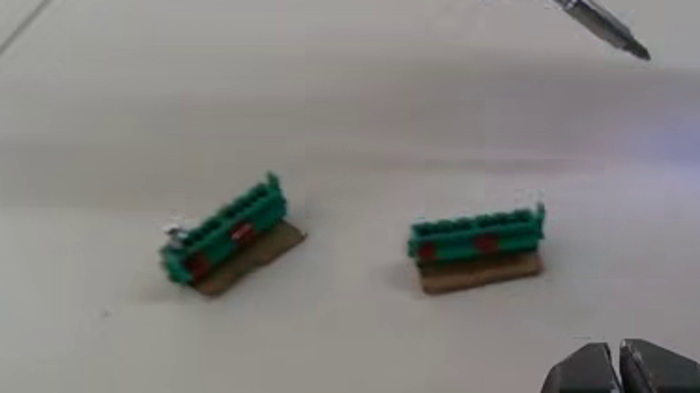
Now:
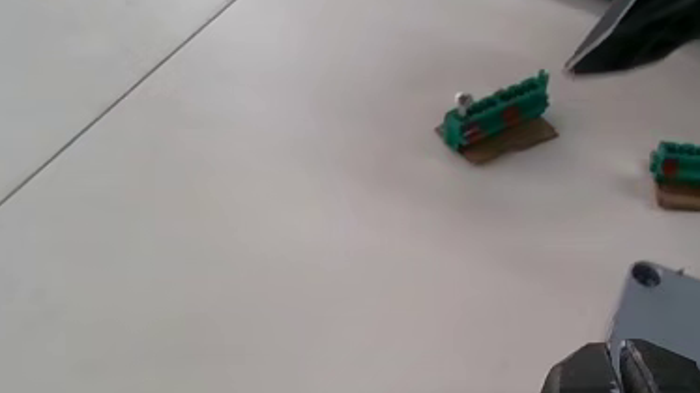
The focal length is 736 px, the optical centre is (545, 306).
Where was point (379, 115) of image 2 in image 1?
[90, 262]
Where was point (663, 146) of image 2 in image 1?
[416, 230]
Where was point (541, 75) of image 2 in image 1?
[270, 178]
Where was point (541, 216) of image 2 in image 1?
[293, 340]
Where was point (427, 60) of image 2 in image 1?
[144, 182]
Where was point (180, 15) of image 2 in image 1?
out of view
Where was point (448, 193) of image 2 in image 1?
[180, 340]
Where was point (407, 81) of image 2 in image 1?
[121, 212]
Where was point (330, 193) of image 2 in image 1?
[34, 377]
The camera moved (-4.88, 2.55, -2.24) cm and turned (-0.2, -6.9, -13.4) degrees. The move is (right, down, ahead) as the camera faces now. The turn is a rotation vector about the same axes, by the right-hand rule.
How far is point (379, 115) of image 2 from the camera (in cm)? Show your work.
Same point in image 1: (90, 262)
Lens distortion: too large to triangulate
Estimated depth ≈ 27.1 cm
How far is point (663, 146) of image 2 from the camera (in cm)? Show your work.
Same point in image 1: (416, 230)
Lens distortion: small
Without the rotation = (416, 230) rotated by (0.2, 6.9, 13.4) degrees = (526, 211)
Disparity in x = 526 − 663 = -137 px
Pixels from centre = 526 − 545 = -19 px
Depth = (focal length × move right − pixels from centre × move ahead) / disparity = (736 × (-4.88) − (-19) × (-2.24)) / (-137) = (-3591.68 − 42.56) / (-137) = -3634.24 / (-137) = 26.5 cm
